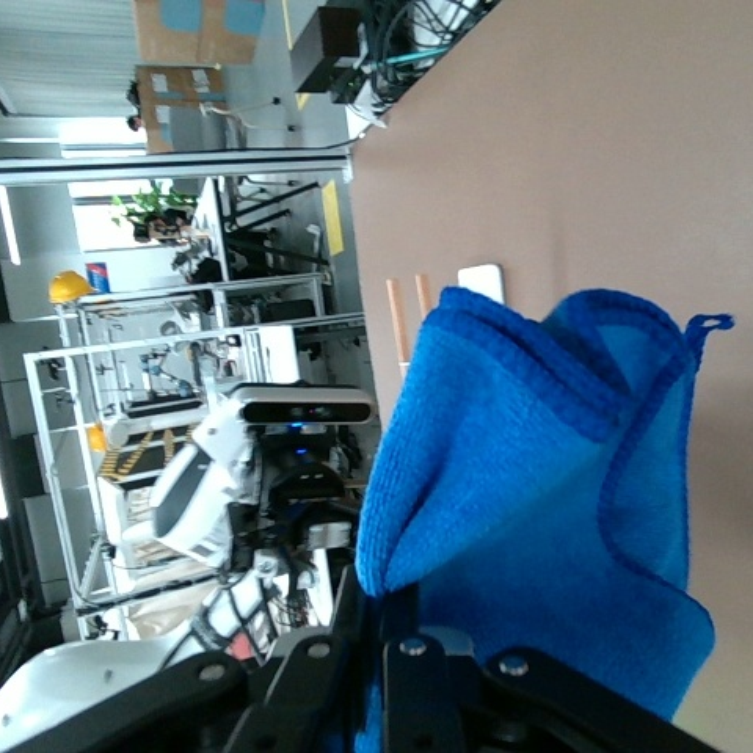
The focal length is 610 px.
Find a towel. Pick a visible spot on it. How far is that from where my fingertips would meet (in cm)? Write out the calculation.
Where the fingertips would meet: at (381, 600), depth ~ 16.4 cm
Towel: at (527, 494), depth ~ 14.0 cm
Ahead = object depth - fingertip depth = 14.0 - 16.4 = -2.4 cm
Right of the fingertips ~ 3.5 cm
Down from the fingertips ~ -3.3 cm
Straight-line distance = sqrt(ahead**2 + right**2 + down**2) = sqrt((-2.4)**2 + 3.5**2 + (-3.3)**2) = 5.4 cm
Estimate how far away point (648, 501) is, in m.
0.150
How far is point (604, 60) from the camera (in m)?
0.614
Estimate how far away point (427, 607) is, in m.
0.143
